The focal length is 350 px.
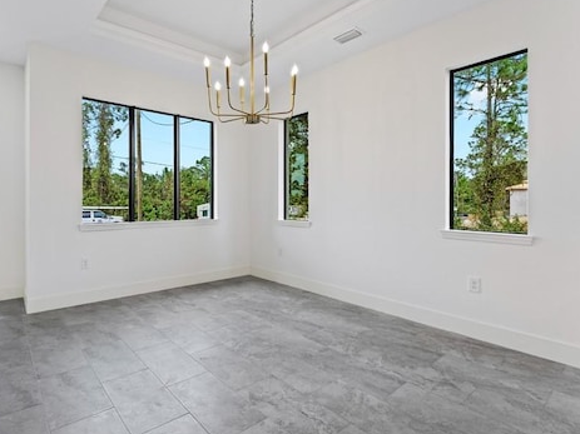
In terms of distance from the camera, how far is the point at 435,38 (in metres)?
3.38

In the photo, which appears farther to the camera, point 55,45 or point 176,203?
point 176,203

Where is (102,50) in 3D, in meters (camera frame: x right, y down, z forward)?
(-2.11, -1.87, 3.57)

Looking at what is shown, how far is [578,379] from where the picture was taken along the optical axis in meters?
2.61

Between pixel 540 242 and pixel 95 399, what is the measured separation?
3333mm

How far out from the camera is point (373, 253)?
13.0ft

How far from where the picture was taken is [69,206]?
3.65m

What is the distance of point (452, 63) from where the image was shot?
3293 millimetres

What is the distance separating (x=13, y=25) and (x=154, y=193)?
7.58 ft

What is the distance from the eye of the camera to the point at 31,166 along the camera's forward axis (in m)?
3.35

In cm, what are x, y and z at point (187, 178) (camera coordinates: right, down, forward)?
(-149, -56, 482)

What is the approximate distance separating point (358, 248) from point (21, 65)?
4597 millimetres

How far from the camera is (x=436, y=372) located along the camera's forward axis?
102 inches

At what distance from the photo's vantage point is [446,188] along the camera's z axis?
342 centimetres

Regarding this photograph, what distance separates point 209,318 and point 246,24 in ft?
10.5

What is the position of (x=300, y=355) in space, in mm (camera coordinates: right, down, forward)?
(61, 1066, 2761)

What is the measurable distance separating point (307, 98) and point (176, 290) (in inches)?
121

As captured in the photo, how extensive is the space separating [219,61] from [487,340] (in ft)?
13.3

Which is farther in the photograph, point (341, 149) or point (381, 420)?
point (341, 149)

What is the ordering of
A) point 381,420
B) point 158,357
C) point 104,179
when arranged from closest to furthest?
point 381,420 < point 158,357 < point 104,179

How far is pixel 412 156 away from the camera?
359cm

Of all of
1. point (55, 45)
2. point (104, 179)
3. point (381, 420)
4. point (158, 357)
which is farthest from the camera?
point (104, 179)
